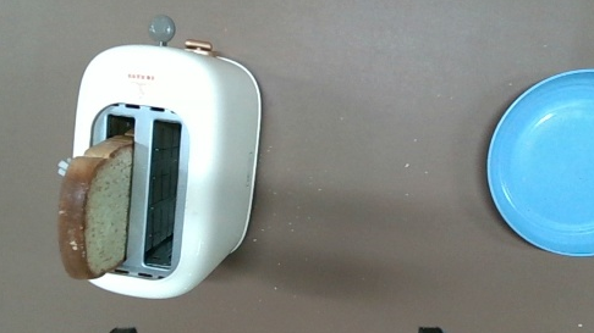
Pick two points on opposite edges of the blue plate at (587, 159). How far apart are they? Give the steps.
Physical size ~ 19.8 cm
Opposite edges: (586, 70), (586, 255)
Apparent size = 255 - 70 = 185 px
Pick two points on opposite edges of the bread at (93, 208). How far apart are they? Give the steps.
Physical size ~ 10.2 cm
Opposite edges: (89, 278), (98, 144)
Apparent size = sqrt((98 - 89)**2 + (278 - 144)**2) = 134 px
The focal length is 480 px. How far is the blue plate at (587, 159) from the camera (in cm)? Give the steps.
Distance = focal length * physical size / apparent size = 480 * 19.8 / 185 = 51.4 cm
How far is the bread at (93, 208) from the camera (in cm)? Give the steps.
Distance = focal length * physical size / apparent size = 480 * 10.2 / 134 = 36.5 cm
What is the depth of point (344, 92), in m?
0.53
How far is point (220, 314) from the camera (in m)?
0.58
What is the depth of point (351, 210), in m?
0.55
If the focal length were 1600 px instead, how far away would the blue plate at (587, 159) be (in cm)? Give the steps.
Distance = focal length * physical size / apparent size = 1600 * 19.8 / 185 = 171.2 cm
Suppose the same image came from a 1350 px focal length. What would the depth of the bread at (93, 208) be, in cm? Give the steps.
Distance = focal length * physical size / apparent size = 1350 * 10.2 / 134 = 102.8 cm
